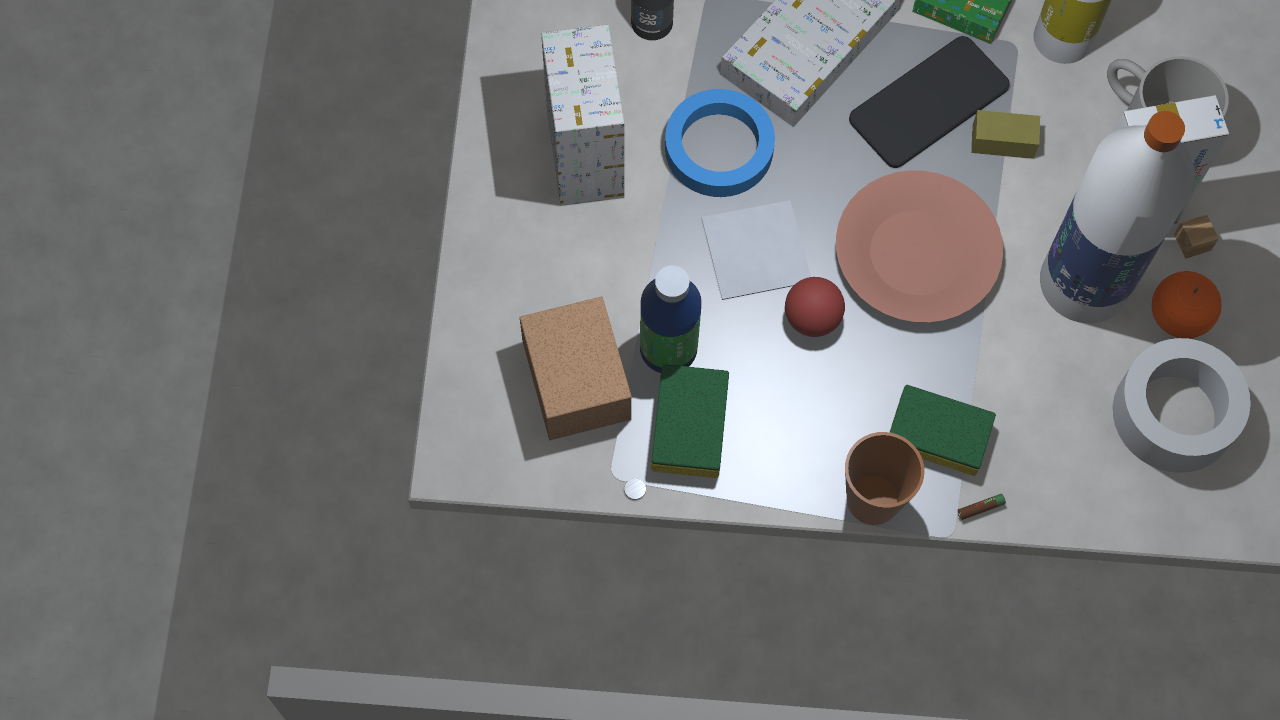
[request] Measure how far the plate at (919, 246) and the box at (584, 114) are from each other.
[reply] Approximately 0.36 m
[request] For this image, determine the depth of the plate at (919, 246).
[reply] Approximately 1.93 m
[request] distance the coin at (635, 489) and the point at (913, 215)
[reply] Approximately 0.39 m
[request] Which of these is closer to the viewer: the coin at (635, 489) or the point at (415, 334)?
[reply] The coin at (635, 489)
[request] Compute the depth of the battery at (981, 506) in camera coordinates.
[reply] Approximately 1.83 m
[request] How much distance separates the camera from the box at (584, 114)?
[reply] Approximately 1.82 m
